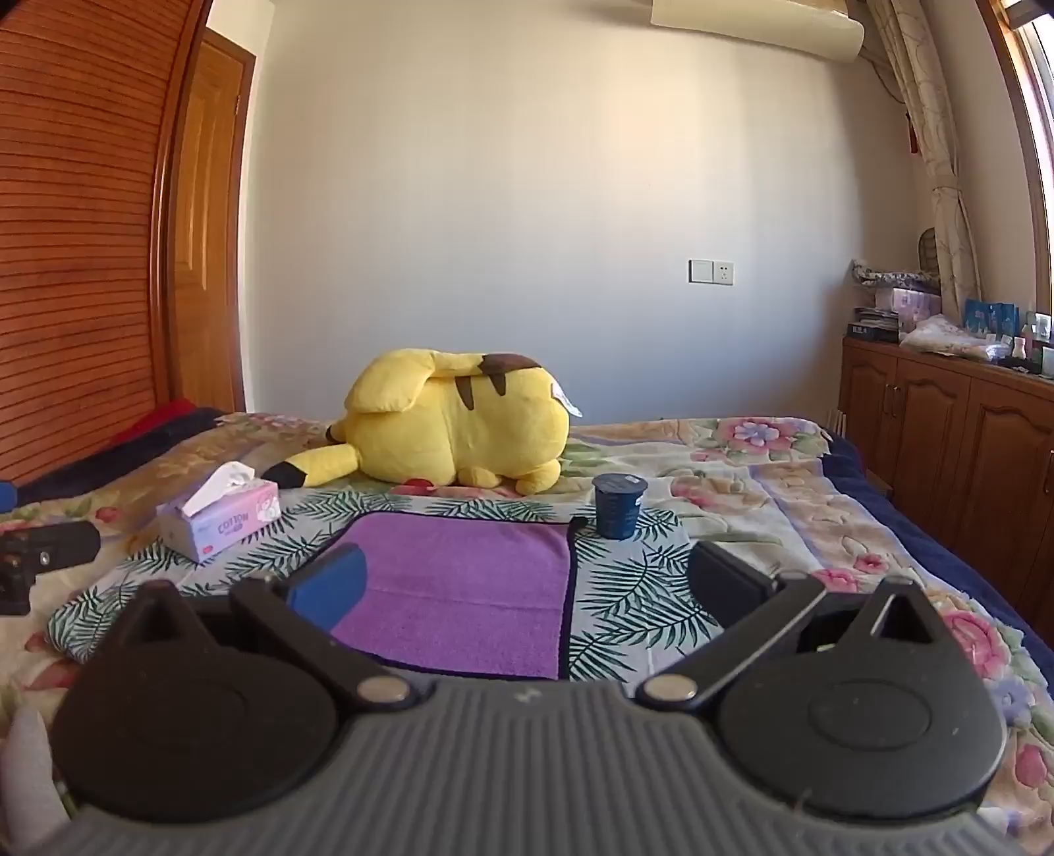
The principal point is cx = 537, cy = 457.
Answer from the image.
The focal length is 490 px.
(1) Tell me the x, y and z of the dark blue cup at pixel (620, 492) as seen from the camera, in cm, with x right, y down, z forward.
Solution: 10.6, 7.0, 56.4
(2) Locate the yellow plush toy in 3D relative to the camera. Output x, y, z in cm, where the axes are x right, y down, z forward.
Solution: -15.0, -2.4, 78.1
